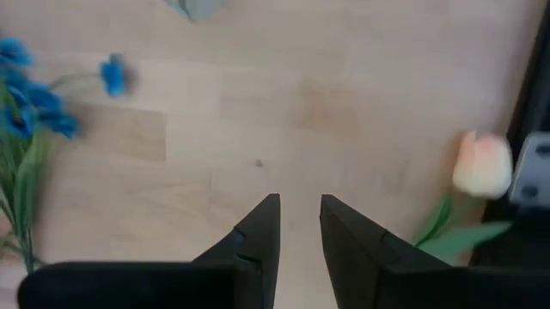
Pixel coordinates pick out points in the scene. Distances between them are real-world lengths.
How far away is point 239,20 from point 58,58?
0.597 ft

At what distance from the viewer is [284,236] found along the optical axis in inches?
10.45

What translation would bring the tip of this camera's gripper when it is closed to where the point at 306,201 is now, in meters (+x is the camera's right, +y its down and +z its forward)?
(0.018, 0.023, 0.146)

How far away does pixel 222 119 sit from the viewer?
0.251 m

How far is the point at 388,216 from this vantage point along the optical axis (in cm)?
24.7

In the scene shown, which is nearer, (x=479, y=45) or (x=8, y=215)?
(x=479, y=45)

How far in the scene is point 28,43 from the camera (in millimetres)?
263

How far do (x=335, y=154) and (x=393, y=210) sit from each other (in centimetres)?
7.2

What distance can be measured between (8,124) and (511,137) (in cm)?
42.9

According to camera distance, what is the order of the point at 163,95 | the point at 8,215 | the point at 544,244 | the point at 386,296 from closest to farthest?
the point at 386,296 < the point at 544,244 < the point at 163,95 < the point at 8,215

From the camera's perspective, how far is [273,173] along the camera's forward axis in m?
0.254

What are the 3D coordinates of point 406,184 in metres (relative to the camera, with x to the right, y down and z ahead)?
(0.114, 0.024, 0.238)

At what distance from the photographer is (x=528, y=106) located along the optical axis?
20.5 cm

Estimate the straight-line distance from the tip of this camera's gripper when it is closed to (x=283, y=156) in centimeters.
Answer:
14.2

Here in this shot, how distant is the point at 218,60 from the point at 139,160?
0.126m

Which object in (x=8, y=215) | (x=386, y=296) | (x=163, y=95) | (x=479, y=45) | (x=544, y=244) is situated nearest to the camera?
(x=386, y=296)

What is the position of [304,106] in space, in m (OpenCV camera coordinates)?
(0.026, -0.042, 0.238)

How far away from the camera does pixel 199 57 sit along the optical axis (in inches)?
9.54

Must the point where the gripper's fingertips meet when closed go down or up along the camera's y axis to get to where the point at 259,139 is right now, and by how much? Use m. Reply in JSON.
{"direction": "up", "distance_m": 0.033}

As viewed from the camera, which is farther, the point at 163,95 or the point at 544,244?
the point at 163,95

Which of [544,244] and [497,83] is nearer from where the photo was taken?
[544,244]

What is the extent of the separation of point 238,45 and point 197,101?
0.062 metres

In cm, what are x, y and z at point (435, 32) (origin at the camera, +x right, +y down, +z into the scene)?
(12.4, -9.6, 21.2)

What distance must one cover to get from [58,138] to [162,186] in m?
0.120

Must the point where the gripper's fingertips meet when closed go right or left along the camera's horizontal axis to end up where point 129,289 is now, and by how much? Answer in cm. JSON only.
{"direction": "left", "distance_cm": 2.9}

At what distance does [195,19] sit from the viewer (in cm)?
23.6

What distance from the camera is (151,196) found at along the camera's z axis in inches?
10.94
